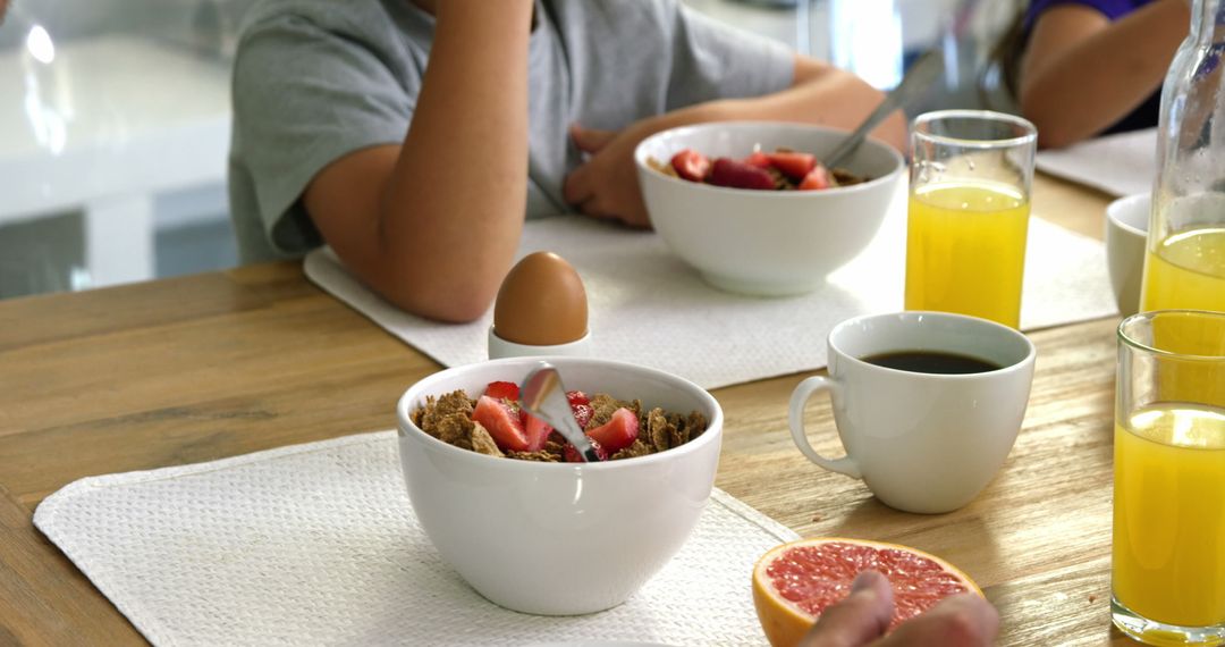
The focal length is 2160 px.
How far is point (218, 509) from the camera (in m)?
1.00
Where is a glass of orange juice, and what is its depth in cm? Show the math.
Pixel: (969, 213)
Endpoints: (964, 313), (974, 110)
Size in pixels = √((974 - 964)² + (313 - 110)²) = 203 px
Physical size ≈ 11.1 cm
Distance from the camera = focal length · physical size / size in pixels = 2160 · 11.1 / 203 = 118.1 cm
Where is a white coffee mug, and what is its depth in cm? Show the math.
Pixel: (920, 406)
Endpoints: (791, 427), (1028, 389)
Size in pixels = √((1028 - 791)² + (427 - 389)²) = 240 px
Physical size ≈ 11.0 cm
Distance from the camera = focal length · physical size / size in pixels = 2160 · 11.0 / 240 = 99.0 cm
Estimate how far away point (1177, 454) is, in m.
0.88
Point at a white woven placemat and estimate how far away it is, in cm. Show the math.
Pixel: (716, 318)
Endpoints: (323, 287), (1107, 287)
Size in pixels = 1107 - 323 = 784 px
Physical size ≈ 45.8 cm
Distance from the camera = focal length · physical size / size in pixels = 2160 · 45.8 / 784 = 126.2 cm
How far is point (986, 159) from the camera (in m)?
1.17
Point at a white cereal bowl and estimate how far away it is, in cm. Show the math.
Pixel: (560, 502)
Endpoints: (413, 506), (712, 484)
Size in pixels = √((712 - 413)² + (506 - 484)²) = 300 px
Physical size ≈ 12.5 cm
Distance from the camera = focal length · physical size / size in pixels = 2160 · 12.5 / 300 = 90.0 cm
